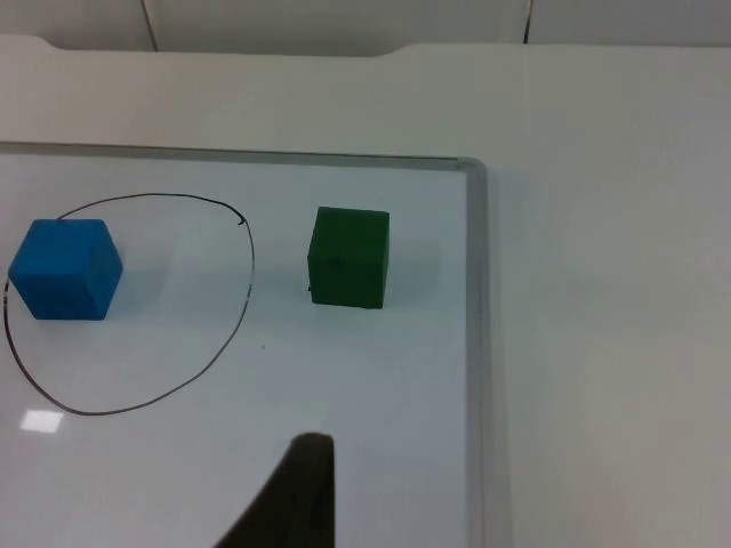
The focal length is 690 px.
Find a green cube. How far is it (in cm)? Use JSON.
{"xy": [348, 256], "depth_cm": 44.9}
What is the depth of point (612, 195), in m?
0.56
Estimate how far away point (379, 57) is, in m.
0.71
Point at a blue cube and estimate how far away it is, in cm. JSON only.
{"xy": [65, 268], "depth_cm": 45.0}
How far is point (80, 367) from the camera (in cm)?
46.2
